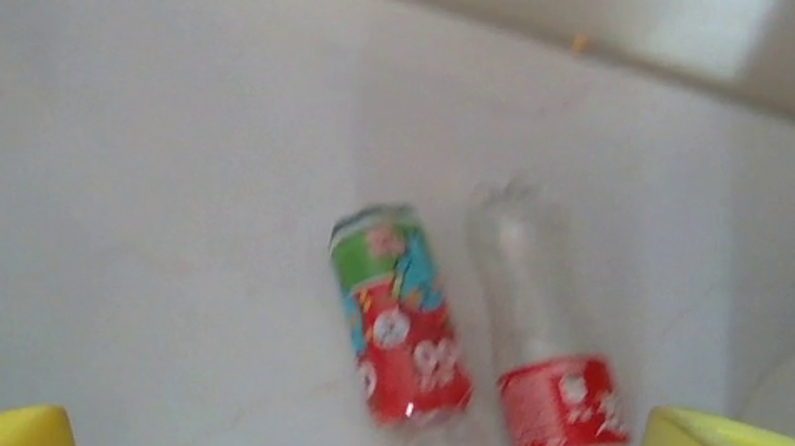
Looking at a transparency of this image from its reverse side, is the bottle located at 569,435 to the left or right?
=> Left.
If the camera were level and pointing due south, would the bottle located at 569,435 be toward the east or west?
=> West.
